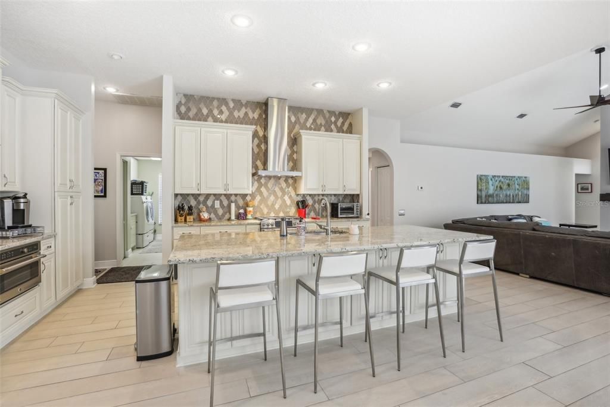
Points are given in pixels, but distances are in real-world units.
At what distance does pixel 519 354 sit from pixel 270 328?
6.90 ft

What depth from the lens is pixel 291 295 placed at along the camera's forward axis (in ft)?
8.52

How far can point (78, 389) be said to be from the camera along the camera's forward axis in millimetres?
2014

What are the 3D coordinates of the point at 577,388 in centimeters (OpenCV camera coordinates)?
(188, 127, 204)

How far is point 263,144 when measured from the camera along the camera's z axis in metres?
5.31

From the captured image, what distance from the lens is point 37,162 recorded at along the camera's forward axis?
3289 mm

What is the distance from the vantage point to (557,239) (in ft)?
13.8

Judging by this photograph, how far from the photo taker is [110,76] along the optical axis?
4082 mm

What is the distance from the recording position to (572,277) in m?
4.10

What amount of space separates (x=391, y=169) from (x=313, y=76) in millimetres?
3324

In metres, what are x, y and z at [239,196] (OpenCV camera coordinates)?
(-1.15, -0.12, 5.19)

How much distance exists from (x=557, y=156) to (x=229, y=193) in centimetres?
1119

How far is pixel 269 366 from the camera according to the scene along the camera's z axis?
229 centimetres

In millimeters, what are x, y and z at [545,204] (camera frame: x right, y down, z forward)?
(7344, 46, 9000)

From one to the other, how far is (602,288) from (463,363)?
298 cm

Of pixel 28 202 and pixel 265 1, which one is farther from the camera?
pixel 28 202

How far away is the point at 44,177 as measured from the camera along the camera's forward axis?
3314 millimetres

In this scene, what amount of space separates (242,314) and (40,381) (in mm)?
1453

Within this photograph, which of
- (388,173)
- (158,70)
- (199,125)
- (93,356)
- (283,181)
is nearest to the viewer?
(93,356)

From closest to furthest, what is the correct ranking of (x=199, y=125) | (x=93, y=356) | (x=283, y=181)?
(x=93, y=356) < (x=199, y=125) < (x=283, y=181)

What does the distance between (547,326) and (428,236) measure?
151 centimetres

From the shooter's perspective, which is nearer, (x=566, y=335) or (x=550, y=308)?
(x=566, y=335)

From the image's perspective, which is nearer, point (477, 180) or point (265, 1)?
point (265, 1)
